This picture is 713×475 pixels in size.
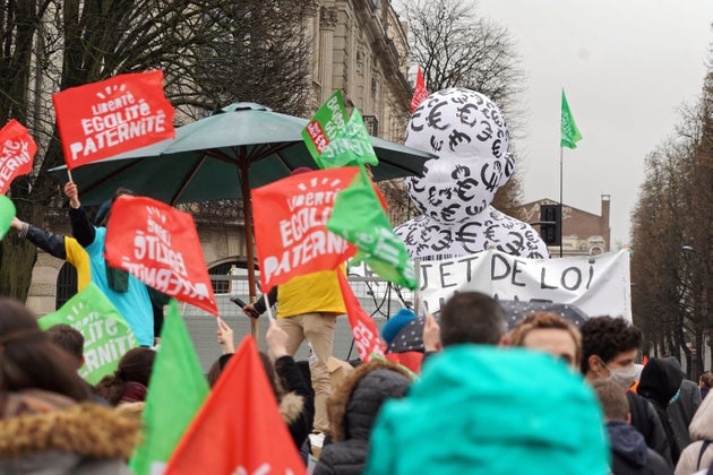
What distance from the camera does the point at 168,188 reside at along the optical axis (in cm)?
1429

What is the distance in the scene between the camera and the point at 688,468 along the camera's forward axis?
7.73 m

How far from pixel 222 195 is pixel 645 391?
19.8 ft

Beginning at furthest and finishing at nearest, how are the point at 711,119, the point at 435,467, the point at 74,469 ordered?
the point at 711,119 → the point at 74,469 → the point at 435,467

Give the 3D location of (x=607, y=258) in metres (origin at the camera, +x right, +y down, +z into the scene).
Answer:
(1.86, 0.16, 14.21)

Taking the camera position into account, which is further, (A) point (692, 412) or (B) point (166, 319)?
(A) point (692, 412)

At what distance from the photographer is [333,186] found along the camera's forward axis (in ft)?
26.8

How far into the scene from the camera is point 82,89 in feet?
34.8

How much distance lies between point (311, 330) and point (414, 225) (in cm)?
583

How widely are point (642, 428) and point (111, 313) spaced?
8.98ft

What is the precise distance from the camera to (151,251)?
857 centimetres

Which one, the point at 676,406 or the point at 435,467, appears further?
the point at 676,406

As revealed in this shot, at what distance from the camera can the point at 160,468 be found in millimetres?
5280

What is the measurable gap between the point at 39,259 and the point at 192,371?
36.5 metres

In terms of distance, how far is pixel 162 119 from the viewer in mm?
10960

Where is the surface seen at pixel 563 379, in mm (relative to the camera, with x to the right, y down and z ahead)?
(318, 219, 2950)

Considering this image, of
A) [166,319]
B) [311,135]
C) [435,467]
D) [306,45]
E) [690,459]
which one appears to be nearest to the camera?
[435,467]

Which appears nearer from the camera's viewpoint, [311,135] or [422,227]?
[311,135]

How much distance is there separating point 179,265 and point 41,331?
3718 millimetres

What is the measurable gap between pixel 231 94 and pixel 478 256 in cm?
1425

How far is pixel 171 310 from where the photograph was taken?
19.2ft

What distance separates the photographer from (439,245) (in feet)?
61.4

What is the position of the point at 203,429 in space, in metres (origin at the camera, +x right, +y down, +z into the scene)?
(-0.38, 0.48, 4.79)
